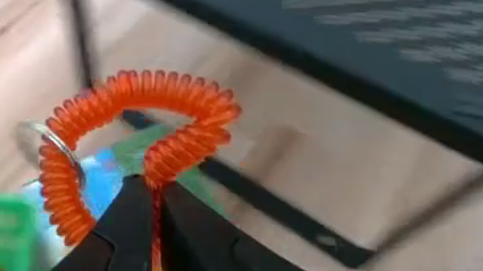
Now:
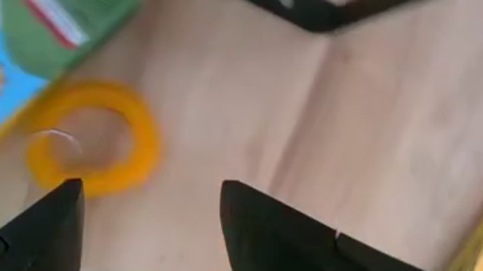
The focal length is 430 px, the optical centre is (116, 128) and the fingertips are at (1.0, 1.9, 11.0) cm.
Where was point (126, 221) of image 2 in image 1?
out of view
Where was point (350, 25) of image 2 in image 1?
[373, 259]
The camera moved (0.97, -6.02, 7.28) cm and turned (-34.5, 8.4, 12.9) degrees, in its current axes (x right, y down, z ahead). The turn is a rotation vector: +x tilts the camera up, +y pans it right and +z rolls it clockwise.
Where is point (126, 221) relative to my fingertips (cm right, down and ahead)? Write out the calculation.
Same point in image 1: out of view, so can't triangulate
Depth ~ 17.7 cm
Right of the camera = (x - centre x) * depth / focal length = (126 - 116) * 17.7 / 430 = 0.4 cm
Down from the camera = (y - centre y) * depth / focal length = (221 - 128) * 17.7 / 430 = 3.8 cm
Offset = (right, down, depth) - fingertips = (0.4, 3.8, 17.7) - (1.0, 1.9, 11.0) = (-0.6, 1.9, 6.7) cm
Between the fingers? no
